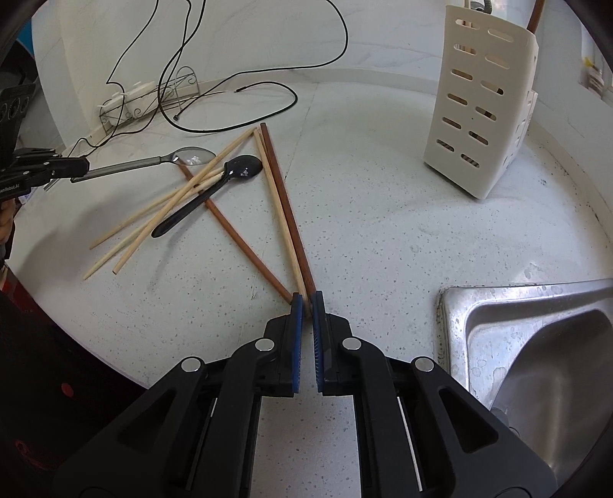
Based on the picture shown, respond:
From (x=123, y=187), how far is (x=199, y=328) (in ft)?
0.799

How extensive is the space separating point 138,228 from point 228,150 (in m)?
0.132

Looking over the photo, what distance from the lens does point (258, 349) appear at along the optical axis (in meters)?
0.076

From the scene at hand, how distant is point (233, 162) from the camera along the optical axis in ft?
0.680

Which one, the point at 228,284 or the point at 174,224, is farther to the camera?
the point at 174,224

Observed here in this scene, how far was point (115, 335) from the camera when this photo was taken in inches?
4.70

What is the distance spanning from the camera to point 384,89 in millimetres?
393

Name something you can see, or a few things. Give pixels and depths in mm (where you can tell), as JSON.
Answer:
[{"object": "steel sink", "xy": [536, 345]}, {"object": "brown chopstick", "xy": [286, 207], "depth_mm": 181}, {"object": "black spoon", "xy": [207, 195], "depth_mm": 188}, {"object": "cream slotted utensil holder", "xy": [483, 100], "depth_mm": 117}]

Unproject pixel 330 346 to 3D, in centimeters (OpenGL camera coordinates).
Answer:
(0.9, -3.9, -8.1)

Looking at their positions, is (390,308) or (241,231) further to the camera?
(241,231)

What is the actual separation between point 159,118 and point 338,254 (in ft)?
1.709

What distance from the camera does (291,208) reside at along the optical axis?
0.182 m

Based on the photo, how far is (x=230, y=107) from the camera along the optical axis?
1.195 feet

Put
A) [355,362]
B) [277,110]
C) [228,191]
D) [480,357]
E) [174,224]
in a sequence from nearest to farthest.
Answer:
1. [355,362]
2. [480,357]
3. [174,224]
4. [228,191]
5. [277,110]

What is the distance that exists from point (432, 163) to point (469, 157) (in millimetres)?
45

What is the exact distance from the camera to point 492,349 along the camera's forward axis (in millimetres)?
105

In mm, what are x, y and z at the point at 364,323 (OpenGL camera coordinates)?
(34, -46, -123)

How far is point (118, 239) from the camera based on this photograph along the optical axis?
17.9cm
